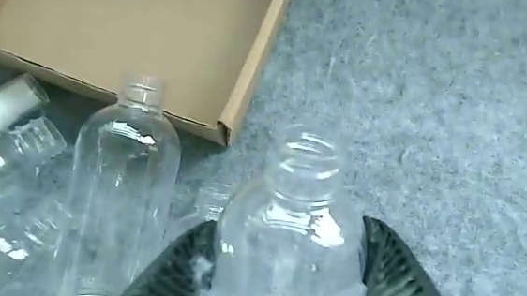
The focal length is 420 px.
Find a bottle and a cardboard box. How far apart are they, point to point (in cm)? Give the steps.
Bottle: pixel (127, 151), depth ≈ 17.4 cm
Cardboard box: pixel (180, 6), depth ≈ 24.2 cm
Difference in the image plane ≈ 8.3 cm
Depth difference = 24.2 − 17.4 = 6.8 cm
Total distance = √(difference in the image plane² + depth difference²) = √(8.3² + 6.8²) = 10.7 cm
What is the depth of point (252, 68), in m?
0.194
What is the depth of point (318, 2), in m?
0.253
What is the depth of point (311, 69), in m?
0.242
